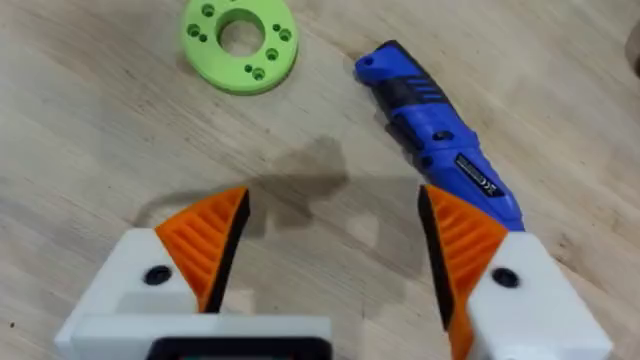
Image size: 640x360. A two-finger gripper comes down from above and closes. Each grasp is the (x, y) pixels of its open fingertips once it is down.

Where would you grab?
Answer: [[396, 171], [461, 106]]

